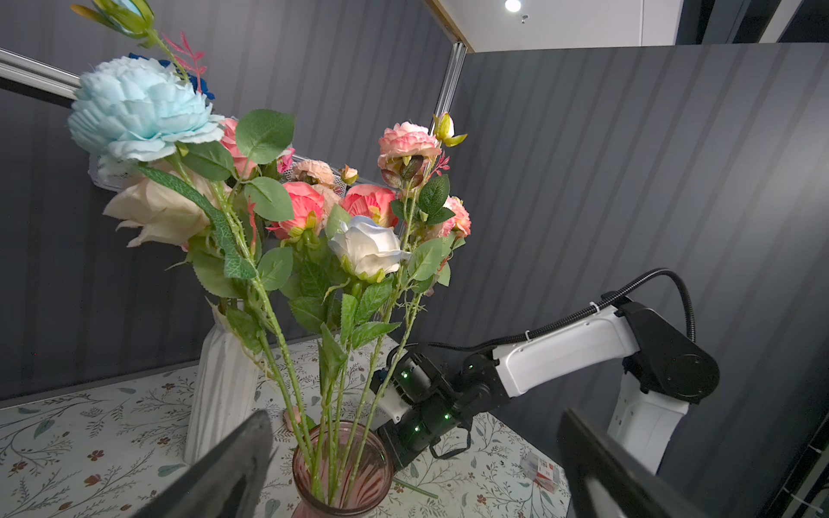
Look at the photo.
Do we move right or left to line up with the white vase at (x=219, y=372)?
left
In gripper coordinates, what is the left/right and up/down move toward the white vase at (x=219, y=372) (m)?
0.272 metres to the left, 0.229 metres down
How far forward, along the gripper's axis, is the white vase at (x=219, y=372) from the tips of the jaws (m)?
0.240 metres
